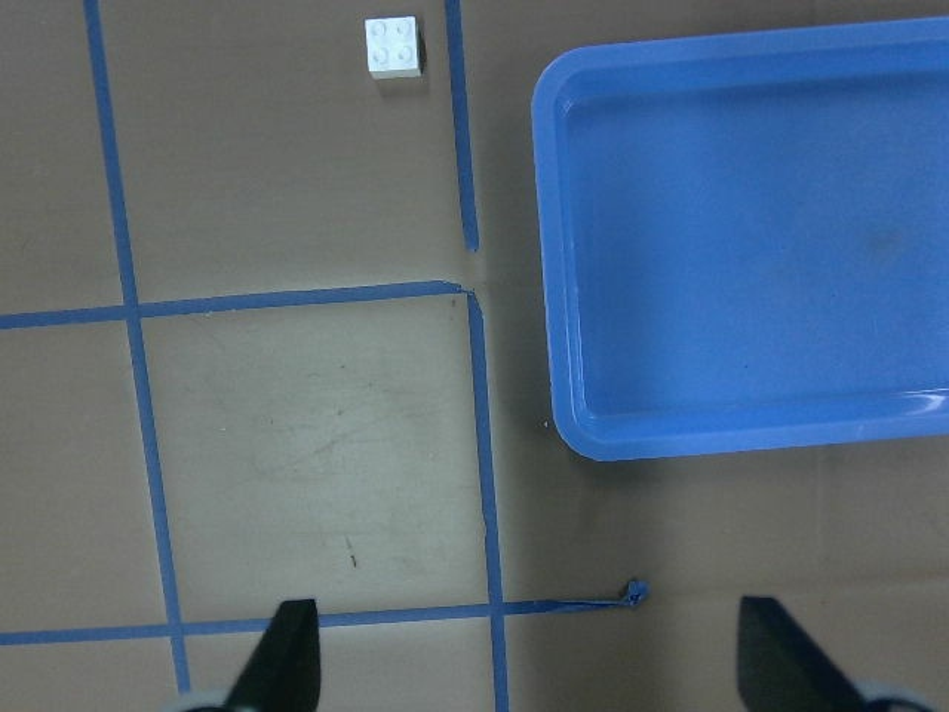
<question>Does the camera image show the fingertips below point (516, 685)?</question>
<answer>No.</answer>
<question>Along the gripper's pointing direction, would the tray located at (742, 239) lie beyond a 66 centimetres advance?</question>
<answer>No.</answer>
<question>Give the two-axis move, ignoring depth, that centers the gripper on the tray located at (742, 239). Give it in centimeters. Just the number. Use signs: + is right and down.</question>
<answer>[16.9, -10.6]</answer>
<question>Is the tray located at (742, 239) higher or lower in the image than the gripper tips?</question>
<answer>Higher.</answer>
